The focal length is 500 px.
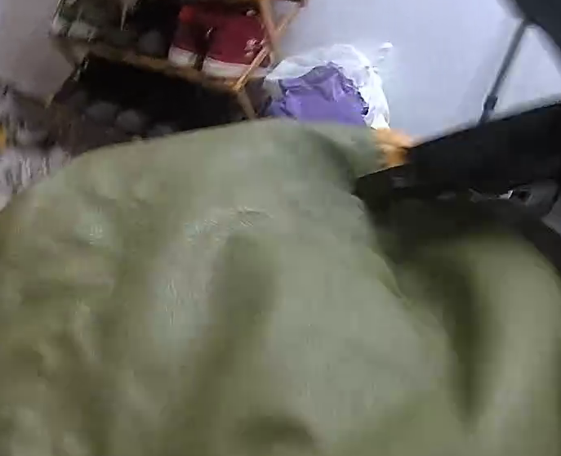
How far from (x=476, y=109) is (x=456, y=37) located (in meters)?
0.163

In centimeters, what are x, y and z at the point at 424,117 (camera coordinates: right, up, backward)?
(30.1, 24.8, -106.2)

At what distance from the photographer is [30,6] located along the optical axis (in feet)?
5.284

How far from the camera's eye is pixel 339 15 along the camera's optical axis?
3.531ft

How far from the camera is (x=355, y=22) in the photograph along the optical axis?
41.97 inches

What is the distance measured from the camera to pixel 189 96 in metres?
1.209

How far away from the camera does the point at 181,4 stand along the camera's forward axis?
1.084m

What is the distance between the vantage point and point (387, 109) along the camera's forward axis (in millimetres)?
1098

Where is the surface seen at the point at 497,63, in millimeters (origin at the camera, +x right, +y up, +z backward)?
(426, 358, -947)

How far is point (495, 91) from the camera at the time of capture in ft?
3.079

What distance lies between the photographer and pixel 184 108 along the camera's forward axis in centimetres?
120.6

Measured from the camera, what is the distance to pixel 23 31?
1661 mm

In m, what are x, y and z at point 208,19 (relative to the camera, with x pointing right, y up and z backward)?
(-0.166, 0.460, -1.043)
